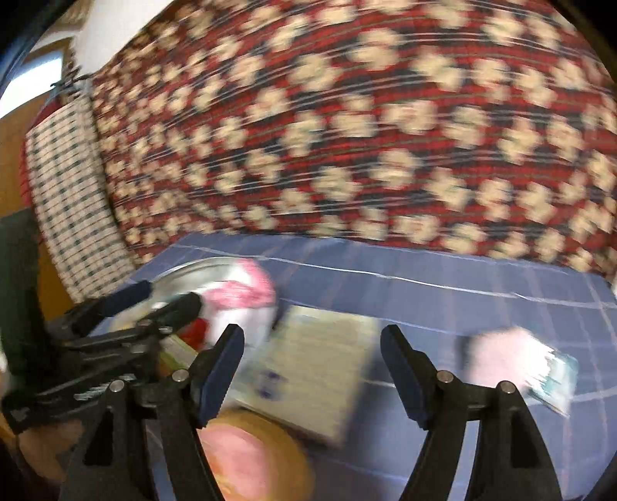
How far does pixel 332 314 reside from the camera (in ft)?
0.79

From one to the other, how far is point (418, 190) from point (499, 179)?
15.4cm

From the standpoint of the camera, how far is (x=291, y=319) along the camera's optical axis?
0.24 meters

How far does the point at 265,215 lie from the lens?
0.51 meters

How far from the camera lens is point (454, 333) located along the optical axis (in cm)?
24.8

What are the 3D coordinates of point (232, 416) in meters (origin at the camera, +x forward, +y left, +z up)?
(0.162, 0.066, -0.127)

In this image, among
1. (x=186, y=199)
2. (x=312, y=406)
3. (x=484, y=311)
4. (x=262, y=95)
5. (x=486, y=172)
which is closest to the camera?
(x=312, y=406)

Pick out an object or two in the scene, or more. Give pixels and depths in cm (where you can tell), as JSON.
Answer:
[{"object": "basin", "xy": [192, 268], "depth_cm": 37.3}, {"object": "pale patterned cloth", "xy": [320, 358], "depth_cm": 19.6}, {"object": "green checked cloth", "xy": [73, 200]}]

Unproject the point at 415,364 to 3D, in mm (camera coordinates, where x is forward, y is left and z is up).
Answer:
(78, -39, -38)

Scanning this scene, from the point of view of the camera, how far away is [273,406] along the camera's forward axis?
0.16 m

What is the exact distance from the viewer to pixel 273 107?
34.3 centimetres

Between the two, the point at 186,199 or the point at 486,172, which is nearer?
the point at 486,172

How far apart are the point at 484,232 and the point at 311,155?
1.134ft

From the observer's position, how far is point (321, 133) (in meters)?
0.35

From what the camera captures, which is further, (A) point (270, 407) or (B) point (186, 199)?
(B) point (186, 199)

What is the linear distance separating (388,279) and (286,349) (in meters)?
0.21

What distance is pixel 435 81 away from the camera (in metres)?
0.23

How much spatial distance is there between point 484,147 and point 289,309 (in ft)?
1.32
